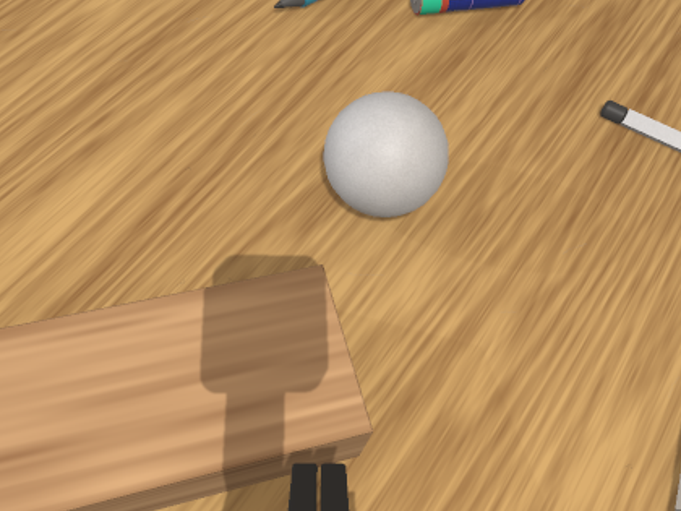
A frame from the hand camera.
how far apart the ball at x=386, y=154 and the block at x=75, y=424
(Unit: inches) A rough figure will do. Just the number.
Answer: 5
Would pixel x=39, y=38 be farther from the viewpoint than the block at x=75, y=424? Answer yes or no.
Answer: yes
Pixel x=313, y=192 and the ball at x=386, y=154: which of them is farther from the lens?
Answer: pixel x=313, y=192
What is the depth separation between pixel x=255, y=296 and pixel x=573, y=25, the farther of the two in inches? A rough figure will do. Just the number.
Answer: 4
